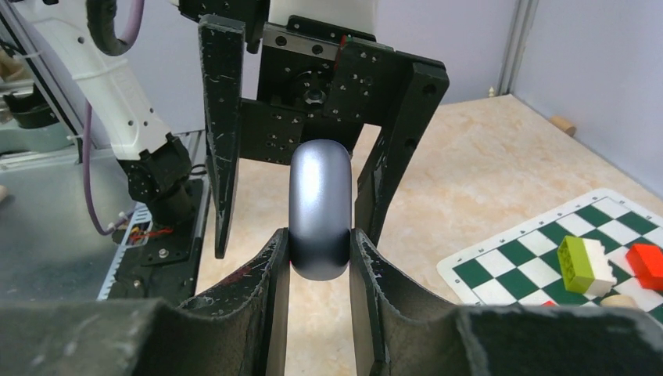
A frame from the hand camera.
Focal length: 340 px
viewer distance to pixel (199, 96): 76.1 centimetres
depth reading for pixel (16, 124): 80.2 centimetres
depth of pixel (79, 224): 58.1 centimetres
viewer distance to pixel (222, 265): 48.9 centimetres
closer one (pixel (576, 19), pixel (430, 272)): pixel (430, 272)
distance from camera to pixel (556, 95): 71.7 centimetres
